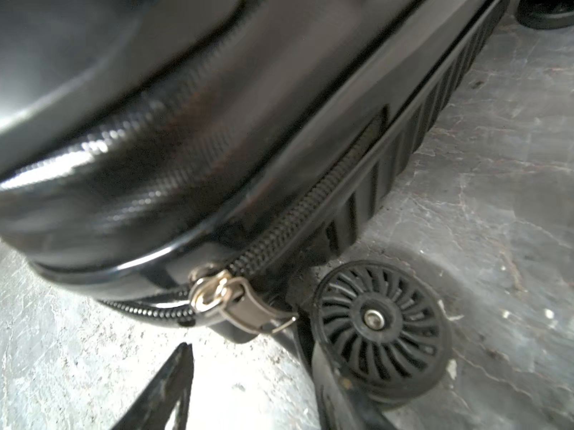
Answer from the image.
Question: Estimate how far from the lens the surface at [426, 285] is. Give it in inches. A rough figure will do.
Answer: 6

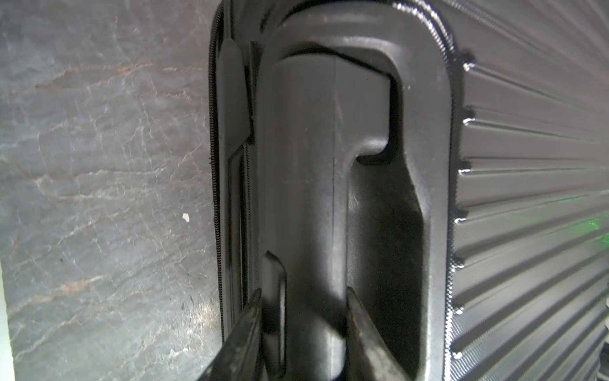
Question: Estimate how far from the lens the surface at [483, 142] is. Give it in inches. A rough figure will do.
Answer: 4

